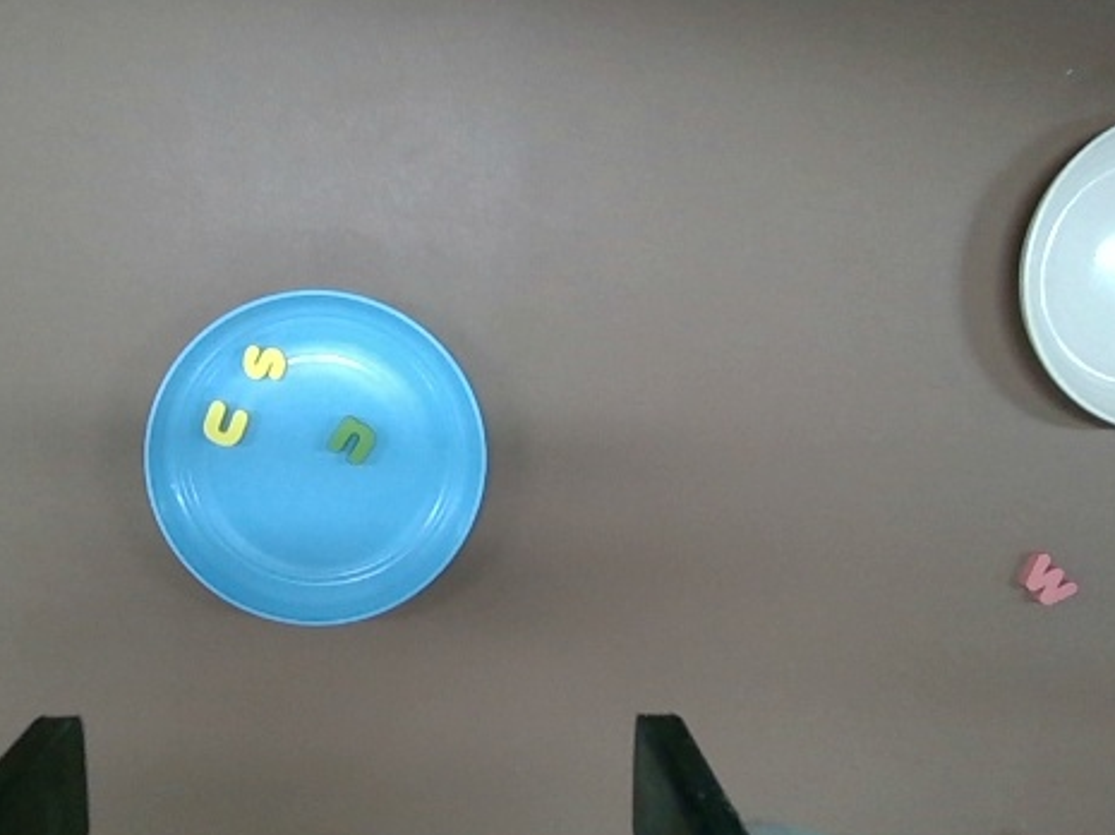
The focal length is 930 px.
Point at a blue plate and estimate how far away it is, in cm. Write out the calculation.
Pixel: (315, 454)
Edges: (147, 458), (485, 458)
Size in pixels = 485 - 147 = 338 px
Actual size ≈ 19.7 cm
Depth = focal length * actual size / size in pixels = 930 * 19.7 / 338 = 54.2 cm
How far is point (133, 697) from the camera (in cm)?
57.5
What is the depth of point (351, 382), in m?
0.555
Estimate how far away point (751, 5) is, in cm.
55.0
